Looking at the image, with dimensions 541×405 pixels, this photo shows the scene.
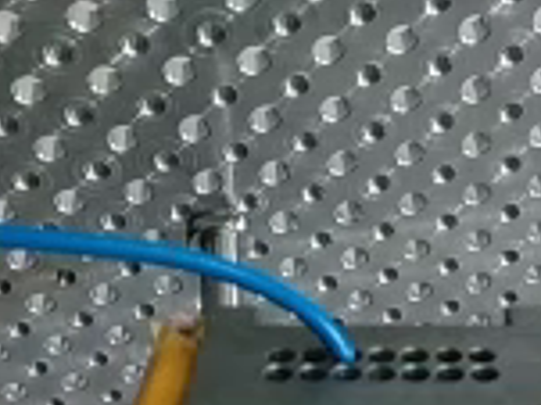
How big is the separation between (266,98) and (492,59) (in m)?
0.063

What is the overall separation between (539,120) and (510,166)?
1.9cm

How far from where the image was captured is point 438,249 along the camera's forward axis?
342 mm

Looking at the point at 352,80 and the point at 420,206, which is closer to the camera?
the point at 352,80

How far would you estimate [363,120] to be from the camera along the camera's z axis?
1.002ft

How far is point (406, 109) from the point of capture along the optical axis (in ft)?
1.000

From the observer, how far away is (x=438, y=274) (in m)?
0.349

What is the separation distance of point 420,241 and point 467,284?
0.025 metres

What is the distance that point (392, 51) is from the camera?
0.291 metres

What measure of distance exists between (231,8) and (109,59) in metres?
0.035

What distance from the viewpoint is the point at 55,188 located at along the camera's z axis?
0.317m

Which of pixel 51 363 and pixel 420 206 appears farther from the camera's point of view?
pixel 51 363

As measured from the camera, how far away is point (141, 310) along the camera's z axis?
0.356 metres

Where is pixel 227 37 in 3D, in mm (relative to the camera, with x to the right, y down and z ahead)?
(-11, -43, 286)

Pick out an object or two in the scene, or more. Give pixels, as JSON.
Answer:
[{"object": "grey connector block", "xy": [385, 381]}, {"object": "thin post", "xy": [213, 241]}]

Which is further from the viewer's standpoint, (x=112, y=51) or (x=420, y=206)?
(x=420, y=206)

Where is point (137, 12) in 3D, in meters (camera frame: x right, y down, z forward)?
(-0.034, -0.048, 0.280)

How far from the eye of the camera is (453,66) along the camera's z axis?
0.295m
